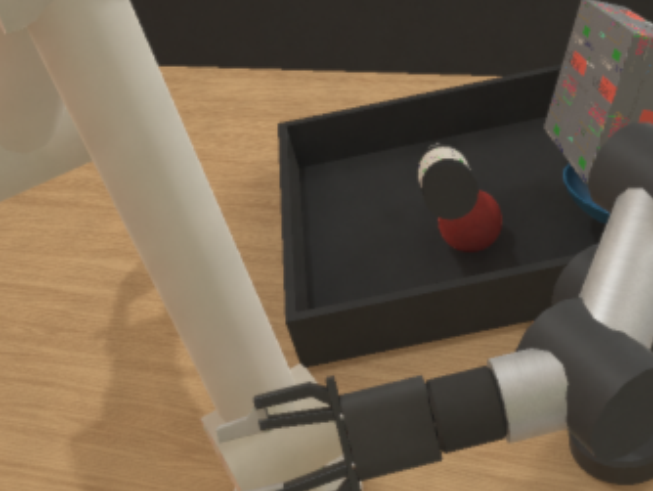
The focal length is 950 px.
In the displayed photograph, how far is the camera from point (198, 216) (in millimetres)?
737

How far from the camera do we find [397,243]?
1.20 metres

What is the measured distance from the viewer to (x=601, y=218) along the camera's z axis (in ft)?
3.39

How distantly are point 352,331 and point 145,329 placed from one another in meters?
0.29

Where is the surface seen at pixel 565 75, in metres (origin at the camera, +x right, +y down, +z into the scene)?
(0.295, -0.210, 1.154)

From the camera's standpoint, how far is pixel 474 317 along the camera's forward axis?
1038 mm

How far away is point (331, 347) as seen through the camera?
1053 millimetres

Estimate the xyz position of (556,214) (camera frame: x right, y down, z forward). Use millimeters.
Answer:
(288, -40, 1172)

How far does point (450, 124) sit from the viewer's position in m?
1.34

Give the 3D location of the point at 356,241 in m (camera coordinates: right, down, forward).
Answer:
(0.039, -0.005, 1.216)

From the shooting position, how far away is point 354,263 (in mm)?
1185

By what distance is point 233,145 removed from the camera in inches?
57.36

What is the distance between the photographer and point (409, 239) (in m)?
1.20
